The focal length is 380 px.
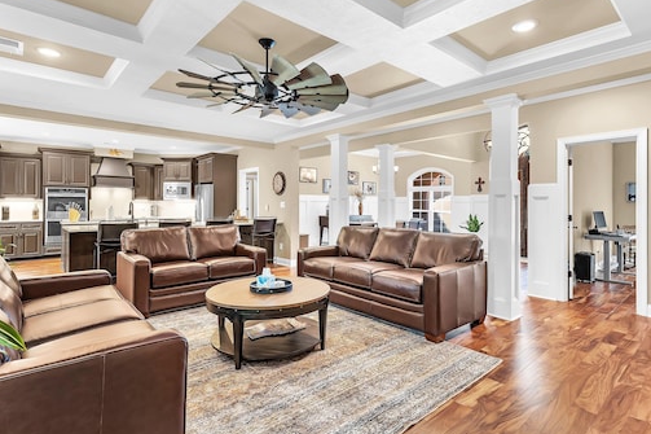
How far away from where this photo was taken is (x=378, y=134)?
6.64 meters

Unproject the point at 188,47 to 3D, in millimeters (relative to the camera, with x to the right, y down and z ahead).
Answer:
(-1155, -1439, 3175)

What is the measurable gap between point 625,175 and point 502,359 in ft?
19.9

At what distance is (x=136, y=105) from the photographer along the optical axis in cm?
504

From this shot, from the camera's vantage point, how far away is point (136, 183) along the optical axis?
964 cm

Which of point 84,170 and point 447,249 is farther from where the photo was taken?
point 84,170

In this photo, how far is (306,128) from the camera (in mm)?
6434

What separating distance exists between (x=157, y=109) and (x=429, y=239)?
4.03 metres

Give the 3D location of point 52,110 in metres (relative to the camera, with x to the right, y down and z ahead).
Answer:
(-3.61, -1.42, 5.09)

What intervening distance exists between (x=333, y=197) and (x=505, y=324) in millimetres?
3446

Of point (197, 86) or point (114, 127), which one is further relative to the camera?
point (114, 127)

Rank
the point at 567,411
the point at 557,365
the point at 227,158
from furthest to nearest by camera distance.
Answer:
the point at 227,158 > the point at 557,365 > the point at 567,411

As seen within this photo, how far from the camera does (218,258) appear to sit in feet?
16.3

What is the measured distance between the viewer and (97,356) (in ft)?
4.89

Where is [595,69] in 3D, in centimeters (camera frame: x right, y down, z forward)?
(242, -132, 320)

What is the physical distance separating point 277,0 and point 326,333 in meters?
2.69

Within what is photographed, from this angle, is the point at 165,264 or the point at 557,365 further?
the point at 165,264

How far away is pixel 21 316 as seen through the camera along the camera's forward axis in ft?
7.99

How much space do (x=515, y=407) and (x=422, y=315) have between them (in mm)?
1139

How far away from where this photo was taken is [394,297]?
11.8ft

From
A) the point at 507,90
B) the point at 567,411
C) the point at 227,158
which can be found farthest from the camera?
the point at 227,158

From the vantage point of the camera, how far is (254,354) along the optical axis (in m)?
2.92

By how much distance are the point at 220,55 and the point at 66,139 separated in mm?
6472
